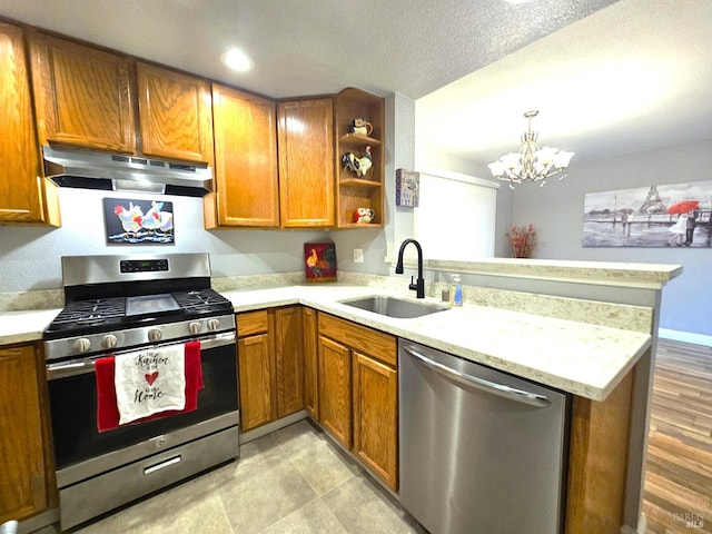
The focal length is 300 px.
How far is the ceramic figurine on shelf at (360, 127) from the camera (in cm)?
210.4
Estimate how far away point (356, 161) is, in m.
2.139
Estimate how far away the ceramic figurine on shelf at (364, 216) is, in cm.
219.3
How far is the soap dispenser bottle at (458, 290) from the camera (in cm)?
166.4
